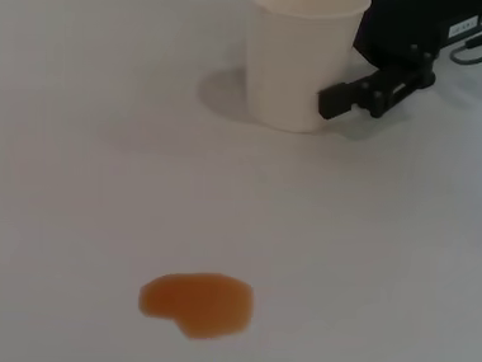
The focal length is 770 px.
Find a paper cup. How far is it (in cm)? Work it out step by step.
Pixel: (297, 47)
Endpoints: (245, 50), (351, 50)
Size in pixels = 351 - 245 = 106 px
Real size ~ 6.1 cm
Distance = focal length * real size / size in pixels = 770 * 6.1 / 106 = 44.3 cm
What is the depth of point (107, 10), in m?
0.586
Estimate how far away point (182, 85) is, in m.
0.500
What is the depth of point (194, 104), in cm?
47.9
